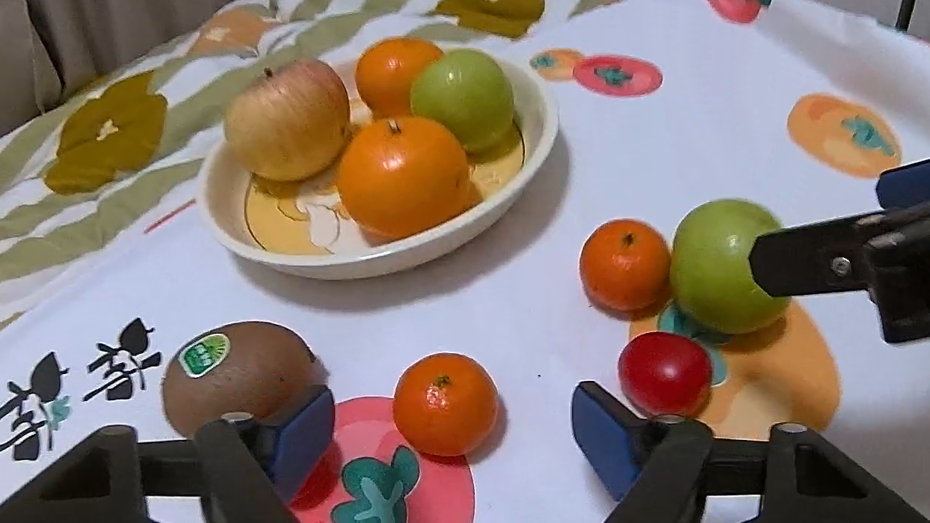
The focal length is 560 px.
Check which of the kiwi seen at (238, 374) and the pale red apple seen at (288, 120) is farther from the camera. The pale red apple.
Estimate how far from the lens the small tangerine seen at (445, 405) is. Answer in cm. 18.0 centimetres.
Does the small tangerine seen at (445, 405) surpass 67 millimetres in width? Nope.
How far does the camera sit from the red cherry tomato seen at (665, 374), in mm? 181 millimetres.
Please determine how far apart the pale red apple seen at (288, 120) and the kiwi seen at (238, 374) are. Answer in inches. 5.5 inches.
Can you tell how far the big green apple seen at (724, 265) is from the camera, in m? 0.183 metres.
